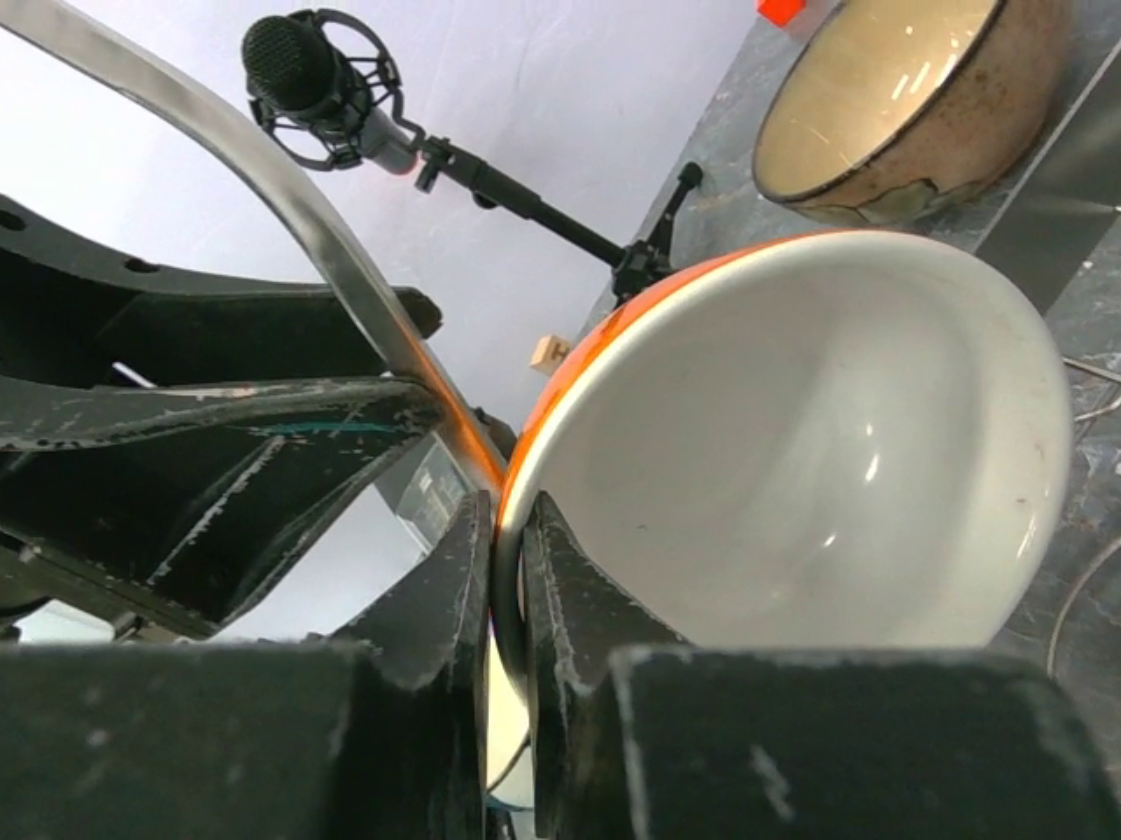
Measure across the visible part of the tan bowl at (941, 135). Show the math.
Actual size ≈ 12.1 cm
Edges: (769, 112), (1046, 112)
Size in pixels = 1046 - 769 = 277 px
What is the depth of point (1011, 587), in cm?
16.0
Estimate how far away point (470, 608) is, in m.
0.09
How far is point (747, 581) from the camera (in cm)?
18.7
